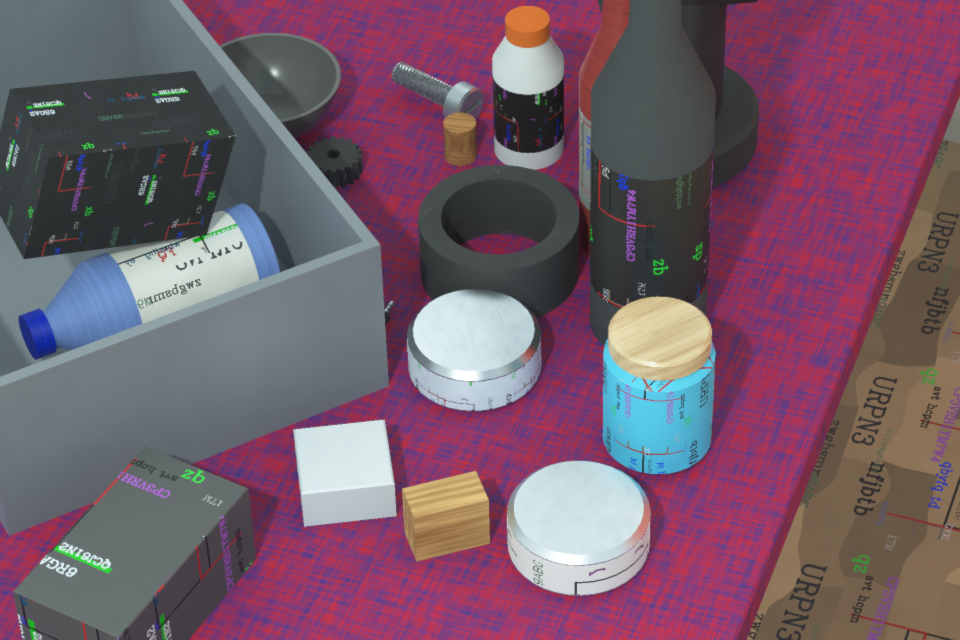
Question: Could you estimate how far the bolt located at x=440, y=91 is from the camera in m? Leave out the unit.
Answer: 1.99

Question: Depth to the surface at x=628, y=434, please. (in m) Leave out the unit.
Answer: 1.72

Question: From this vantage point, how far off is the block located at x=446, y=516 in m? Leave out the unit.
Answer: 1.67

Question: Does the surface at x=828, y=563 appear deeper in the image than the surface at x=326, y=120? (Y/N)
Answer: Y

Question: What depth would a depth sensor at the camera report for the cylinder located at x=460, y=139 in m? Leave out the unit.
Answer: 1.95

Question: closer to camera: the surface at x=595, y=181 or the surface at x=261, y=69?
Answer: surface at x=595, y=181

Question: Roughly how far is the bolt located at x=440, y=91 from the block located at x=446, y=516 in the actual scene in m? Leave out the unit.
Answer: 0.42

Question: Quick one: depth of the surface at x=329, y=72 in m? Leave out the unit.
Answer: 2.00

